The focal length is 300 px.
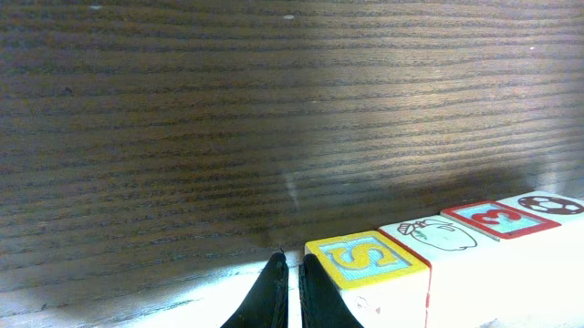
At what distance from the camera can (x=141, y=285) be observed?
0.091 metres

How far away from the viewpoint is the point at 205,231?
0.309ft

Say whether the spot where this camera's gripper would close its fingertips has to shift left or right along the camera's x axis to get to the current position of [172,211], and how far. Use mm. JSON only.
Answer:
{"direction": "left", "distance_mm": 36}

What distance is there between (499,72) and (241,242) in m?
0.123

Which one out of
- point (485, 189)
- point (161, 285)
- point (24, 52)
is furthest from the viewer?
point (485, 189)

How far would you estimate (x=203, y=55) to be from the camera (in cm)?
8.4

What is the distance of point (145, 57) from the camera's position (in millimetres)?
79

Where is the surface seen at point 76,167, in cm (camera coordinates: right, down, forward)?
(-5.9, 0.1, 7.9)

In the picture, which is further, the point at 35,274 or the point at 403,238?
the point at 403,238

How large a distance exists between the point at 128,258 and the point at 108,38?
6.2 centimetres

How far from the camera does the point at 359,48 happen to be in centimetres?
9.9

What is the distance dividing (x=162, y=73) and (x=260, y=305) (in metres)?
0.065

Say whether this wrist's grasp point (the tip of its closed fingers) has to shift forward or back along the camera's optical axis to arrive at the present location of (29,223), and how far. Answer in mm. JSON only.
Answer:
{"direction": "back", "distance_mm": 17}

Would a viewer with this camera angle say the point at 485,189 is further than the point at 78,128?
Yes

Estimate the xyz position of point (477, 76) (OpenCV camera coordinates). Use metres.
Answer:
(0.074, -0.035, 0.118)

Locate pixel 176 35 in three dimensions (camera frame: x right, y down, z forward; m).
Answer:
(-0.032, -0.035, 0.081)

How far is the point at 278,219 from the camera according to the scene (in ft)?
0.334

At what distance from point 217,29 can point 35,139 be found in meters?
0.056

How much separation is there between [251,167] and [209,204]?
0.018 metres

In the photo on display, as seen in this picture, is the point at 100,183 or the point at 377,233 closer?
the point at 100,183

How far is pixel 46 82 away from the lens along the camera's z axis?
0.073 metres

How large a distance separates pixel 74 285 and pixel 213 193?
0.047m

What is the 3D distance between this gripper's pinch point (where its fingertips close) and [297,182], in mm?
28

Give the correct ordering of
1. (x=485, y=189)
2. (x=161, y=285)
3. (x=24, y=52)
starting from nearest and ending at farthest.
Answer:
1. (x=24, y=52)
2. (x=161, y=285)
3. (x=485, y=189)

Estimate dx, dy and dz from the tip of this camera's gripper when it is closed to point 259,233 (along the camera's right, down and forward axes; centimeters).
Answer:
(-1.1, -1.0, 0.5)

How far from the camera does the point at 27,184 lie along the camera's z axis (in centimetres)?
7.6

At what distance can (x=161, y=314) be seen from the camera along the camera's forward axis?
0.095 meters
